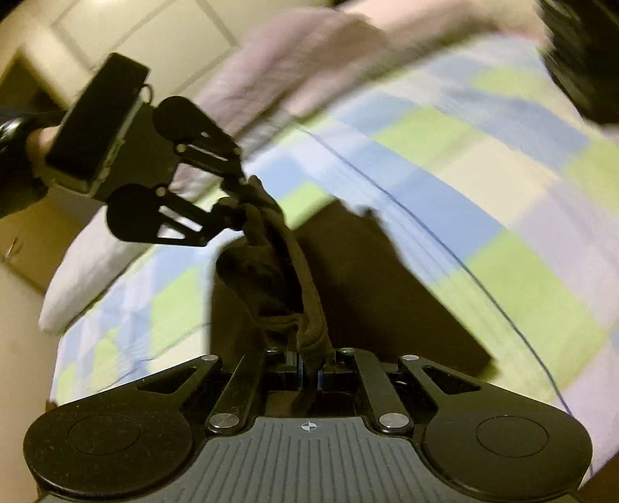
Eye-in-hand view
[request] how much further back is the spot at pixel (139, 211) compared to the spot at pixel (518, 451)
Roughly is fine.
[reply] 12 cm
[request] how much further back is the spot at pixel (222, 222) compared to the spot at pixel (127, 201)
Roughly is fine.
[reply] 4 cm
[request] how much further back is the spot at pixel (171, 236) compared to the spot at pixel (162, 117)
Roughly is fine.
[reply] 4 cm
[request] Find the real distance, not the image one, between the spot at pixel (162, 117) and the spot at pixel (171, 236). Roughly is fine.
[reply] 8 cm
[request] Estimate the camera's range to the spot at pixel (156, 176). Roughly is fine.
[reply] 16 cm
